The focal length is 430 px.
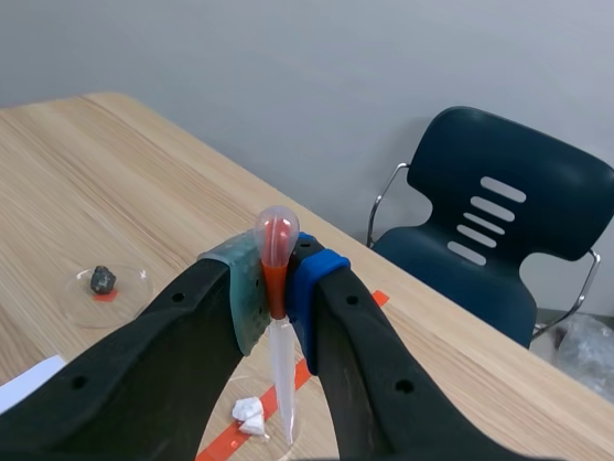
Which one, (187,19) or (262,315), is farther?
(187,19)

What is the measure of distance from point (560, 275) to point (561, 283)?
0.044 m

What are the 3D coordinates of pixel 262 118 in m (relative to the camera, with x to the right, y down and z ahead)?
(-0.110, -0.282, 1.096)

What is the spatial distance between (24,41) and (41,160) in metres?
0.555

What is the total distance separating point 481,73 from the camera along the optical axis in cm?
98.3

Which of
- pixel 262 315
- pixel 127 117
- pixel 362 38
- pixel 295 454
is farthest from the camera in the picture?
pixel 362 38

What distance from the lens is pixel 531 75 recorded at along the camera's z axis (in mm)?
976

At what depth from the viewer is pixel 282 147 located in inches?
45.12

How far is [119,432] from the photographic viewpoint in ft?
0.214

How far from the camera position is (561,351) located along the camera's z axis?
58.12 inches

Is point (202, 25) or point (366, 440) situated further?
point (202, 25)

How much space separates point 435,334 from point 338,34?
0.714 metres

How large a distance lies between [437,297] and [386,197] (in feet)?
2.146

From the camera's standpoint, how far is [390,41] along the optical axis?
3.138 ft

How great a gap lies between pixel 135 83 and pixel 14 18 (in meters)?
0.270

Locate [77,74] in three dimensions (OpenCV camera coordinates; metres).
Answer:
(-0.551, -0.375, 1.048)

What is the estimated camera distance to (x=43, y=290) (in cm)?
45.9

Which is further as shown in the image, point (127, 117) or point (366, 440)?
point (127, 117)

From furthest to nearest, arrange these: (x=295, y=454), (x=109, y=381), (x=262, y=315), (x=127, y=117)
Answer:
(x=127, y=117) → (x=295, y=454) → (x=262, y=315) → (x=109, y=381)

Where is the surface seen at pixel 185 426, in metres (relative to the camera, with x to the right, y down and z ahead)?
(-0.024, 0.039, 0.085)

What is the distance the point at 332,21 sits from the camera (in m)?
0.941

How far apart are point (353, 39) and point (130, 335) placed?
1.000m

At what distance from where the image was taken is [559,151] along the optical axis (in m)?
0.912
